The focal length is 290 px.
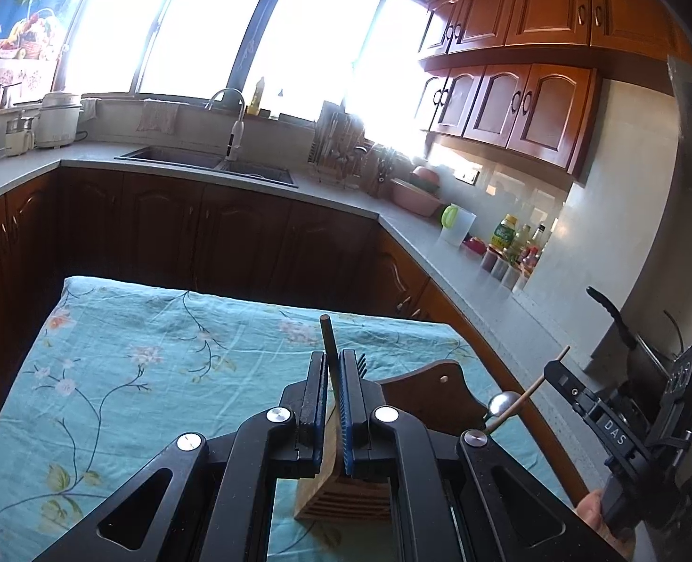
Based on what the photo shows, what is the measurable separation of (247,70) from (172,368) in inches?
66.84

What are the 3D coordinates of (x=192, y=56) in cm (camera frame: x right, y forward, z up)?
(-87.9, 115.0, 133.8)

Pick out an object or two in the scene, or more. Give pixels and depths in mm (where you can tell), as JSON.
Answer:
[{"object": "dark chopstick", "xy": [328, 341]}, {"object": "pale slotted wooden utensil holder", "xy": [343, 494], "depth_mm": 165}, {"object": "dark wooden board", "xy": [431, 391], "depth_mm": 201}, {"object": "turquoise floral cloth", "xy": [122, 353], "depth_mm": 281}]

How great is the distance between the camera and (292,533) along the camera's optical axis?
0.619 feet

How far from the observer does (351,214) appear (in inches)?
45.82

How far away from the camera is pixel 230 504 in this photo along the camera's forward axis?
45 millimetres

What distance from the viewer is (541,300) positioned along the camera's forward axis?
30.20 inches

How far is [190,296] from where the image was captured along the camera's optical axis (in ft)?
1.39

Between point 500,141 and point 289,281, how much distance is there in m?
1.06

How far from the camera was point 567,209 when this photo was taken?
27.50 inches

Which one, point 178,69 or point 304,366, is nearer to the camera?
point 304,366

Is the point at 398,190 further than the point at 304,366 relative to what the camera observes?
Yes

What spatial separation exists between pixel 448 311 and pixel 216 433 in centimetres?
63.7

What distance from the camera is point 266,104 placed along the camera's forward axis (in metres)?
1.34

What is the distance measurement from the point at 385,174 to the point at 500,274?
84.8 centimetres

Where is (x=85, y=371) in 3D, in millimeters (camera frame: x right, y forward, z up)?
(-307, 228, -107)

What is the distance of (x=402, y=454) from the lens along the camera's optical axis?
64 millimetres

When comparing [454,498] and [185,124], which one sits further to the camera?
[185,124]
